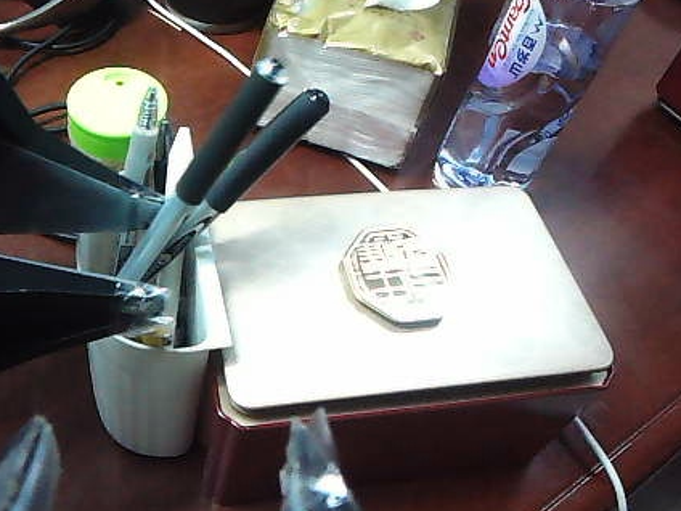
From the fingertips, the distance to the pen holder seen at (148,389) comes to 0.19 m.
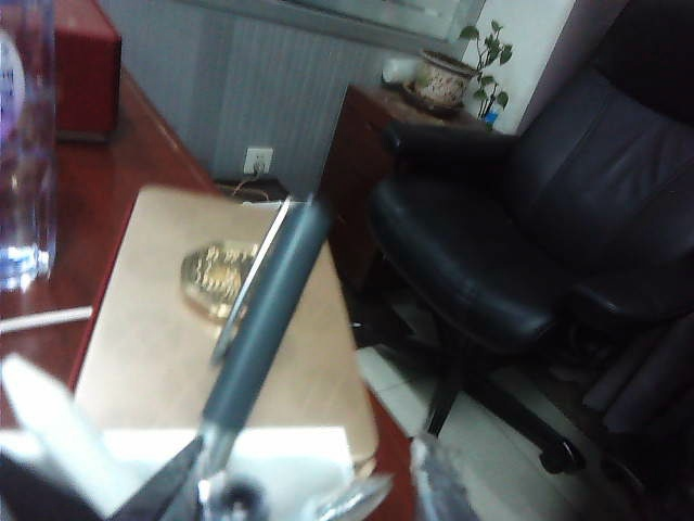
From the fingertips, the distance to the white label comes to 0.23 m.
